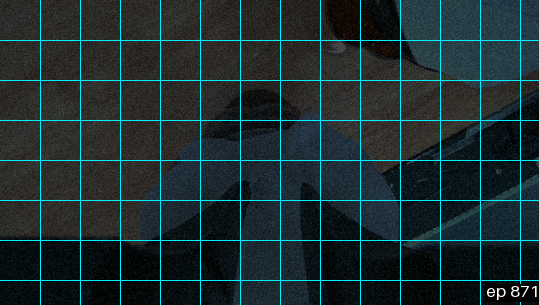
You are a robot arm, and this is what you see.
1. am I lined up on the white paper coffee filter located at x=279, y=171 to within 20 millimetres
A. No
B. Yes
B.
